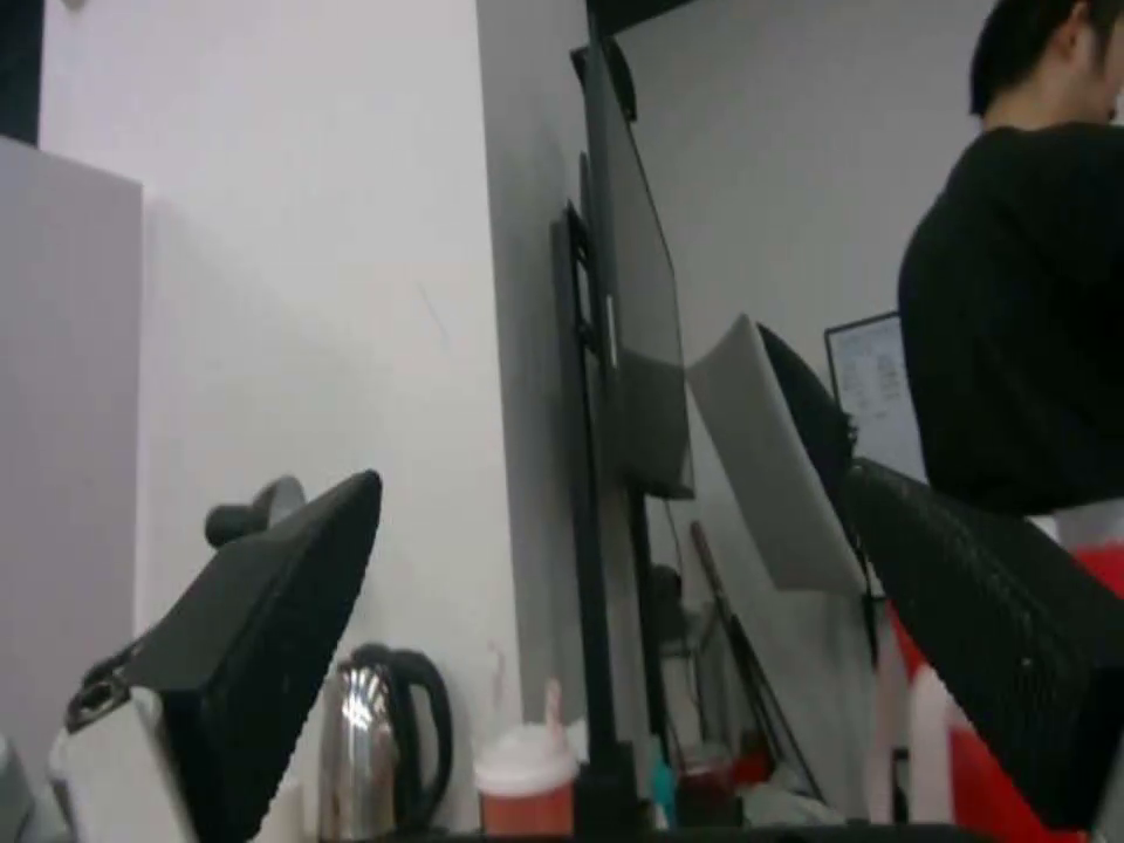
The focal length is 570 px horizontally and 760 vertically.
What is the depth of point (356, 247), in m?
1.081
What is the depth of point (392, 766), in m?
0.844
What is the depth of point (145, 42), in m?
1.326
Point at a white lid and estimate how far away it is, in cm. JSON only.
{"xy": [528, 762], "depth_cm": 46.3}
